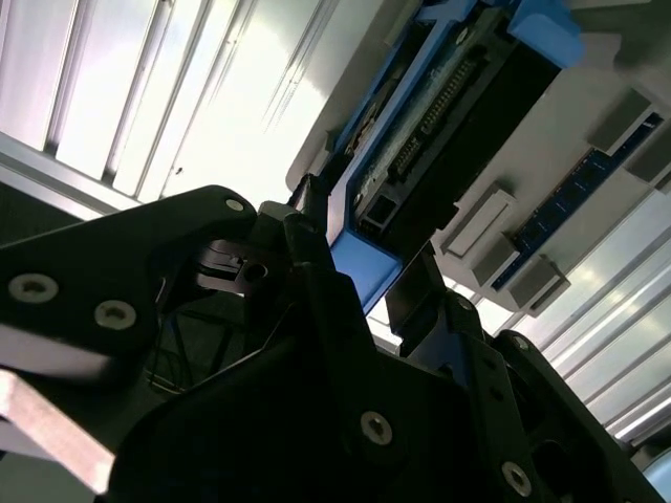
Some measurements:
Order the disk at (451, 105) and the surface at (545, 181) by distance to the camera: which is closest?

the disk at (451, 105)

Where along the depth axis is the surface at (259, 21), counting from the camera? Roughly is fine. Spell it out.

two hundred thirty-eight millimetres

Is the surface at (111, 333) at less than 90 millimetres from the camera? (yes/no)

yes

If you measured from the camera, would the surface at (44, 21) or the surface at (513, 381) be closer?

the surface at (513, 381)

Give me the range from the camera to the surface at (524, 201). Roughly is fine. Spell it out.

two hundred seventy-six millimetres

